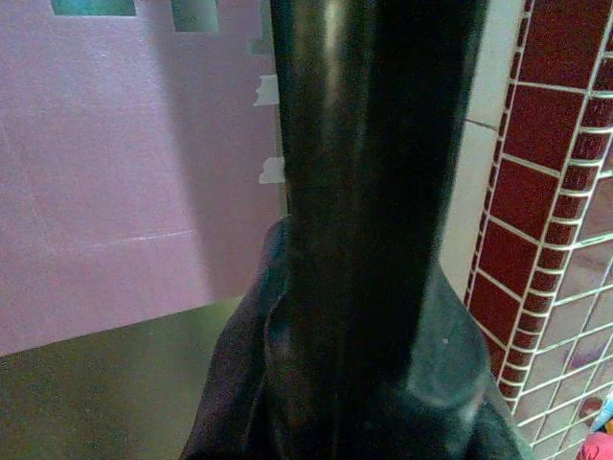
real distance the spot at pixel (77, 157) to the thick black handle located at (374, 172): 47.8 cm
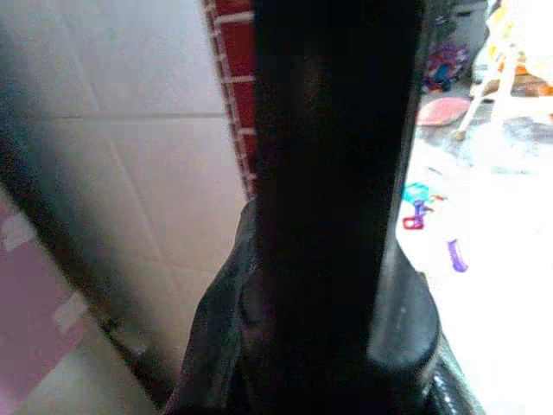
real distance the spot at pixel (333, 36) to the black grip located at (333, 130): 1.3 cm
